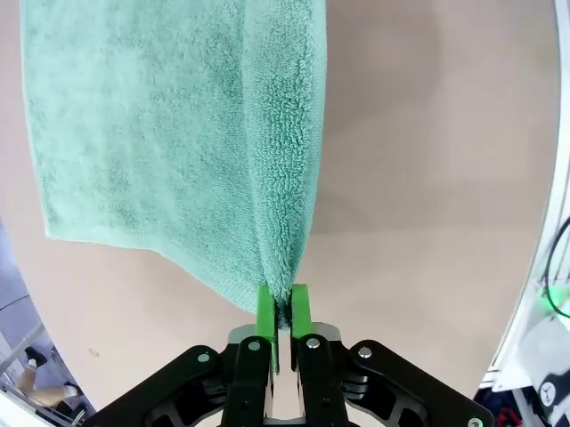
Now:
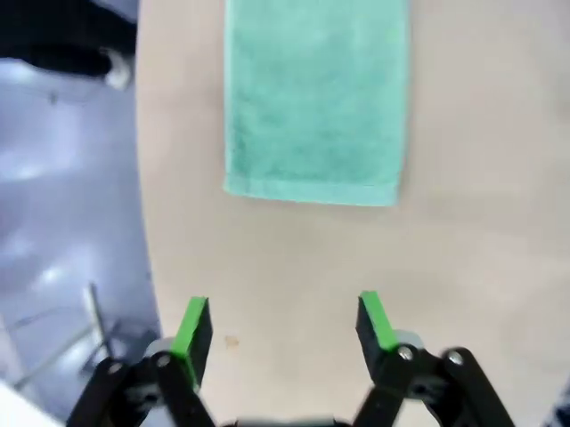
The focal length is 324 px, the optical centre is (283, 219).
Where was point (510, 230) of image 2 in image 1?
[319, 279]
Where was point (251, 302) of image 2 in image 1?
[93, 324]
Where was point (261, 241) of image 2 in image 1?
[81, 276]
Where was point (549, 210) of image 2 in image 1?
[380, 255]
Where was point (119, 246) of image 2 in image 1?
hidden
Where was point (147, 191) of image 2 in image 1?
[7, 229]
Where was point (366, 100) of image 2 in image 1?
[120, 142]
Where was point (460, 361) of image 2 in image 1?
on the gripper
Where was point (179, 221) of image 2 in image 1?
[30, 255]
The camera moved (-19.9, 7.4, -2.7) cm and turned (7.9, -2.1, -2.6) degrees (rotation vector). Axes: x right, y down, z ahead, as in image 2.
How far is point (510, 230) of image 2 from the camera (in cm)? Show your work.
Same point in image 1: (319, 279)
Lens distortion: too large to triangulate
Depth: about 27.7 cm
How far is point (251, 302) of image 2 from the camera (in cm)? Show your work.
Same point in image 1: (93, 324)
Lens distortion: too large to triangulate
Depth: about 36.1 cm
